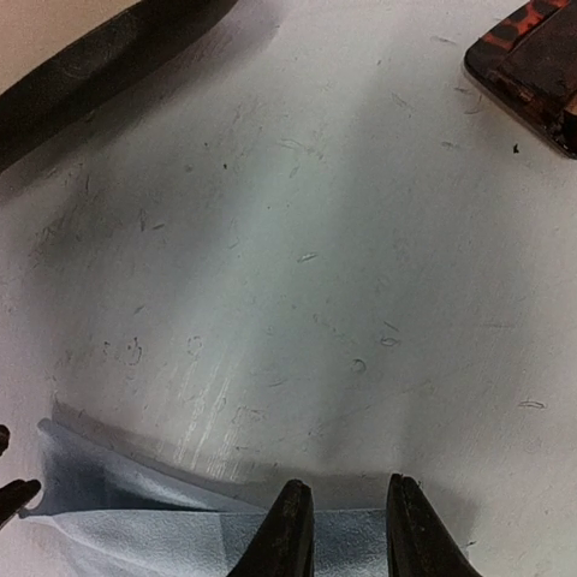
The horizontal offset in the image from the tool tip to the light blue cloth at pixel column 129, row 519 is 6.4 centimetres to the left.
